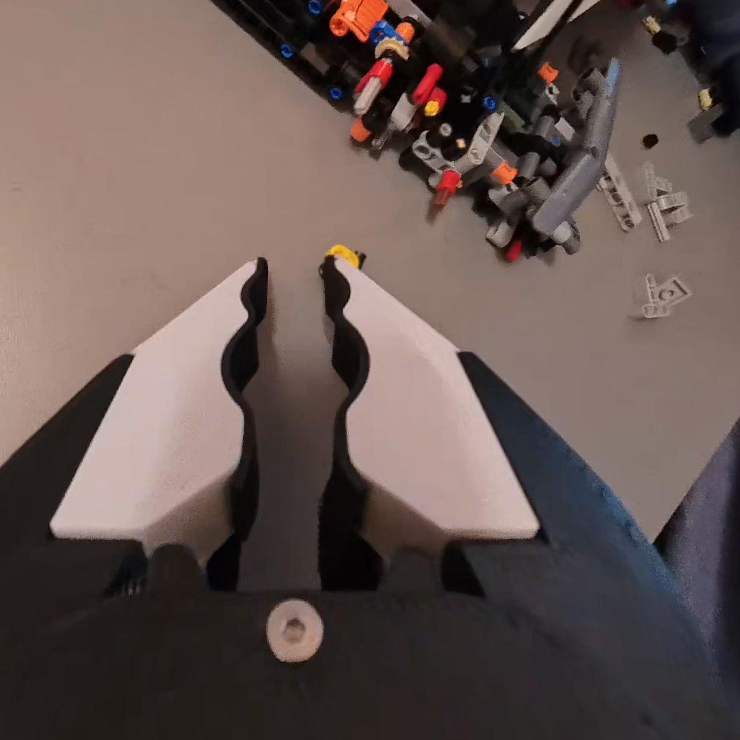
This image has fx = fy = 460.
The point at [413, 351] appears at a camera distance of 10cm.
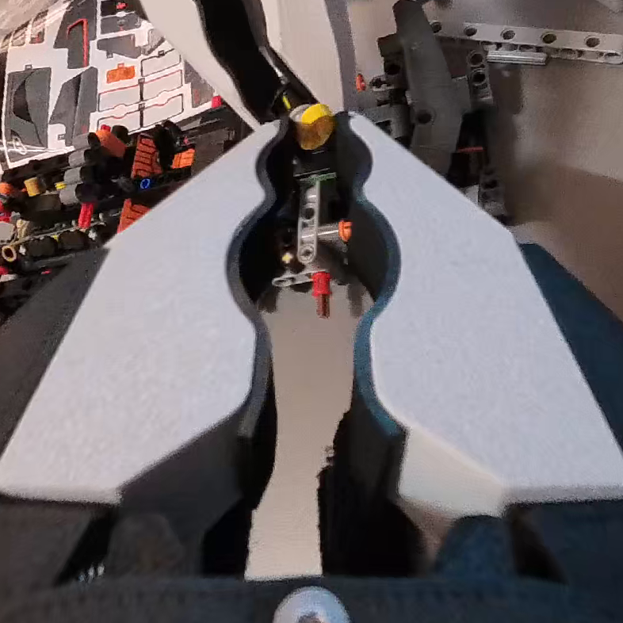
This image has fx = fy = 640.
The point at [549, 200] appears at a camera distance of 22cm.
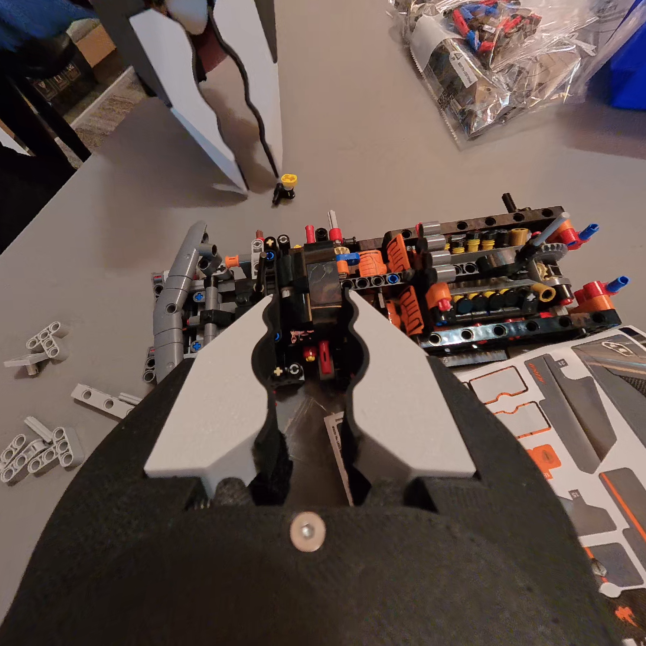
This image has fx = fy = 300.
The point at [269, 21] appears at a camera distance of 17cm.
